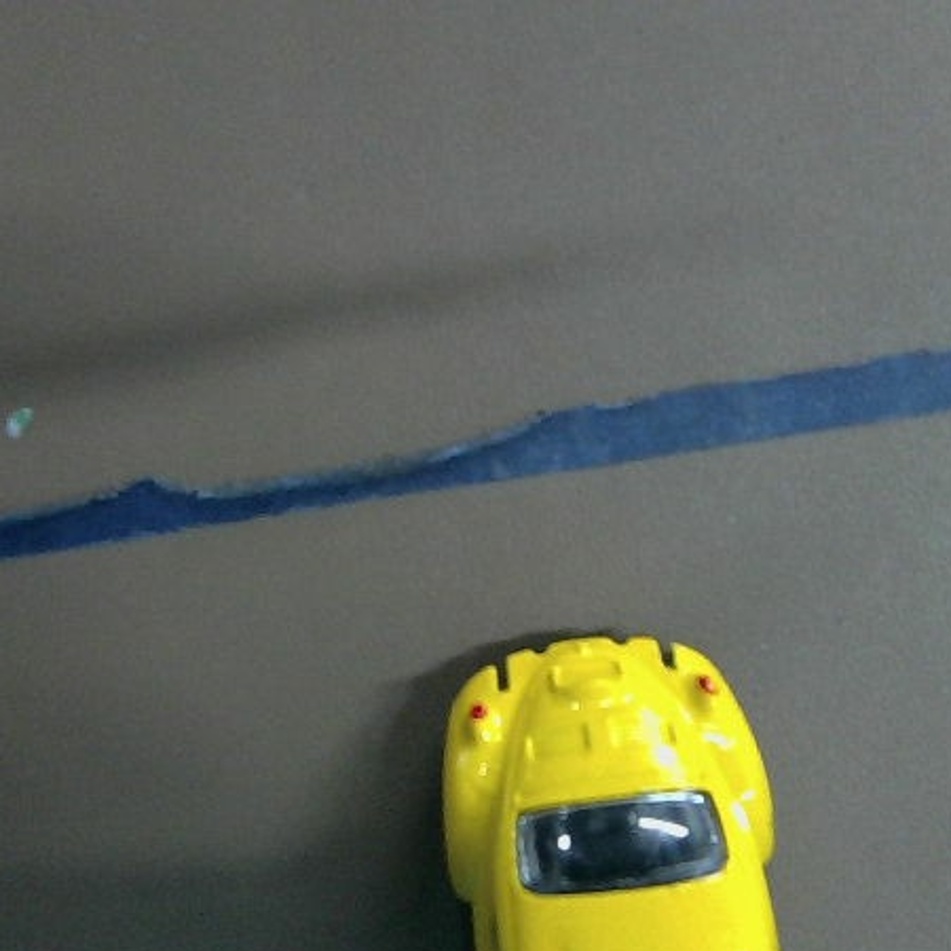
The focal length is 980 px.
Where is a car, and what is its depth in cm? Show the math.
Position in the image: (609, 823)
Edge pixels: (447, 840), (771, 819)
Apparent span = √((771 - 447)² + (840 - 819)²) = 325 px
Physical span ≈ 4.5 cm
Distance = focal length × physical span / apparent span = 980 × 4.5 / 325 = 13.6 cm
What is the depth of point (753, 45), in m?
0.147
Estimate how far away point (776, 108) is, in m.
0.148
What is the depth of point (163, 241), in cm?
15.2
